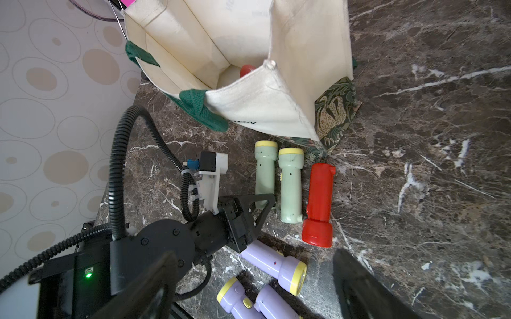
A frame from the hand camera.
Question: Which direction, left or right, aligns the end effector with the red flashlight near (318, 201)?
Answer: right

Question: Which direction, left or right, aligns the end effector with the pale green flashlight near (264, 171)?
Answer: right

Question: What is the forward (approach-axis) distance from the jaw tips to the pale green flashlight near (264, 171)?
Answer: 22.5 cm

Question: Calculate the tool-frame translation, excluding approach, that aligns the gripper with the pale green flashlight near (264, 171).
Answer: 1.6 cm right and 8.0 cm down

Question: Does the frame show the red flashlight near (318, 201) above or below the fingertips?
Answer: above

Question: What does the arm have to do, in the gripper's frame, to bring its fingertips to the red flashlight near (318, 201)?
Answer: 9.9 cm right, 9.5 cm down and 16.2 cm forward

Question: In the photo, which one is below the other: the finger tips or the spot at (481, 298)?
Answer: the spot at (481, 298)

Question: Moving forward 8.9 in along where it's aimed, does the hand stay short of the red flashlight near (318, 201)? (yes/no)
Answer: no

